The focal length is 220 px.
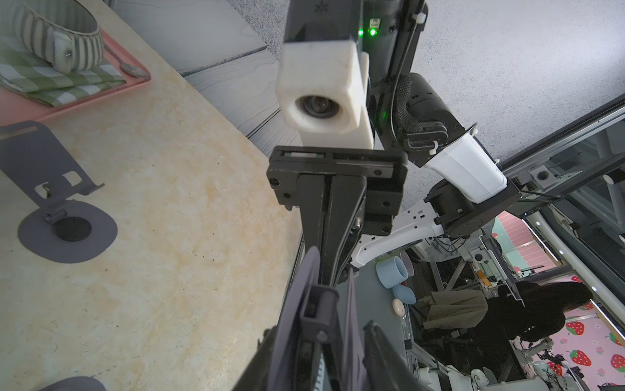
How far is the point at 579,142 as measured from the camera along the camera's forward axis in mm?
552

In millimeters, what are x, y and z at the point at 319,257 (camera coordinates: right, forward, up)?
(0, 115, -25)

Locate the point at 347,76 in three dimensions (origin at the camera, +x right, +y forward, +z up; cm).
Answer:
(0.9, 6.9, 3.9)

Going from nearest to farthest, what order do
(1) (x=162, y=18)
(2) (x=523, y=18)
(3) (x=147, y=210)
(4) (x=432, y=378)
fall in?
(3) (x=147, y=210)
(2) (x=523, y=18)
(1) (x=162, y=18)
(4) (x=432, y=378)

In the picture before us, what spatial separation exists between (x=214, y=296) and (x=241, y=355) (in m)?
0.104

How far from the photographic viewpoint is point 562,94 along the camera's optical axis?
1.703 feet

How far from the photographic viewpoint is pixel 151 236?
358 millimetres

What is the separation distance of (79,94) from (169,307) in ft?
1.190

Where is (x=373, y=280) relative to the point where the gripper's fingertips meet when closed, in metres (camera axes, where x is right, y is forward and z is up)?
(0.197, 0.710, -0.200)

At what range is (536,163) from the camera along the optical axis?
0.597 meters

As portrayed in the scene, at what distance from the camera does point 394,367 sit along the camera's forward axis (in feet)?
0.220

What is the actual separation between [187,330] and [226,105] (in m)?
0.561

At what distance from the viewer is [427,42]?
0.501 meters

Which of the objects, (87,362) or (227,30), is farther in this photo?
(227,30)

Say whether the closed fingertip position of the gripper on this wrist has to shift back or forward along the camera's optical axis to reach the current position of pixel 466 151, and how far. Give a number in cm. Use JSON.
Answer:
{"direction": "forward", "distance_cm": 17.0}

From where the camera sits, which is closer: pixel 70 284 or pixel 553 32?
pixel 70 284

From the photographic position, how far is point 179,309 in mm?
339

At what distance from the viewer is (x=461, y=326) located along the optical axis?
6.328 ft

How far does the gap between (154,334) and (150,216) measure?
174mm

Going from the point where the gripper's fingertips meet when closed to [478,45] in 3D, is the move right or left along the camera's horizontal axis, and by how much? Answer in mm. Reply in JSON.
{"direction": "right", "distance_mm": 354}

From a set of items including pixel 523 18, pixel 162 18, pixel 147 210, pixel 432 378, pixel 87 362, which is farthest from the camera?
pixel 432 378

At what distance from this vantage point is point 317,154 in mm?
155

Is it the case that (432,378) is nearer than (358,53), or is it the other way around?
(358,53)

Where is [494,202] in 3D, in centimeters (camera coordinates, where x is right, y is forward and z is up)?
(27.0, 33.9, 0.8)

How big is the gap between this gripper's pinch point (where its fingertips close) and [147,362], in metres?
0.328

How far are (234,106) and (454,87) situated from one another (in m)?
0.602

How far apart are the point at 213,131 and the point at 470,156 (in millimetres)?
571
